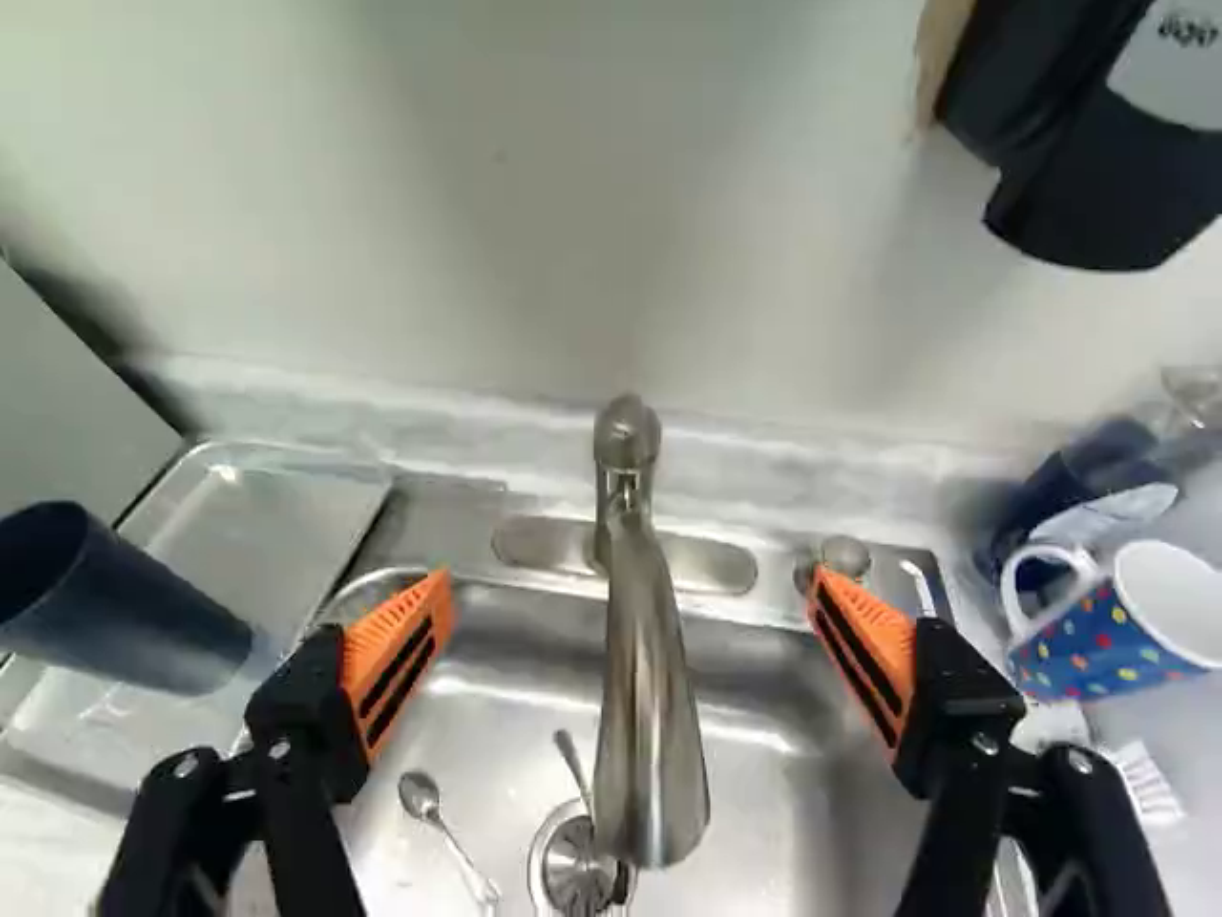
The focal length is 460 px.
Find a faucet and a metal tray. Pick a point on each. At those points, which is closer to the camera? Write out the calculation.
Faucet: at (652, 707), depth ≈ 19.0 cm
Metal tray: at (268, 507), depth ≈ 47.6 cm
Comparison: 19.0 < 47.6
Answer: faucet
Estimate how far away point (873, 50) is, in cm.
22.4
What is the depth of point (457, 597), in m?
0.465
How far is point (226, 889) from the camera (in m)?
0.097
